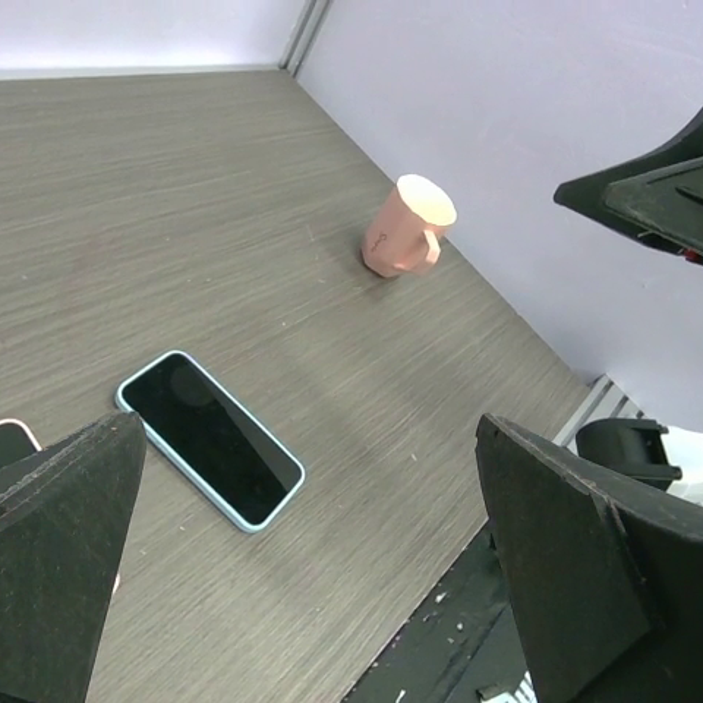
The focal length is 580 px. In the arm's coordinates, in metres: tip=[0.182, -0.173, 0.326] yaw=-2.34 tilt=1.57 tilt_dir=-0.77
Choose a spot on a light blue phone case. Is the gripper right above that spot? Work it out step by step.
Light blue phone case: pixel (205, 489)
Going straight down, the gripper lands at: (107, 663)
Gap right in the picture: about 0.047 m
Gap up in the picture: about 0.127 m
Picture right, in the arm's axes = (cos(yaw), sin(yaw)) = (cos(-2.34), sin(-2.34)) = (-0.696, -0.718)
Picture up, in the arm's axes = (-sin(yaw), cos(yaw)) = (0.718, -0.696)
Move = gap right * picture right + gap up * picture up = 0.047 * (-0.696, -0.718) + 0.127 * (0.718, -0.696) = (0.058, -0.122) m
Target = tip + move = (0.182, -0.173) + (0.058, -0.122) = (0.240, -0.295) m
Length of the move = sqrt(0.058^2 + (-0.122)^2) = 0.135 m
Lined up (within 0.02 m)? 0.135 >= 0.02, so no
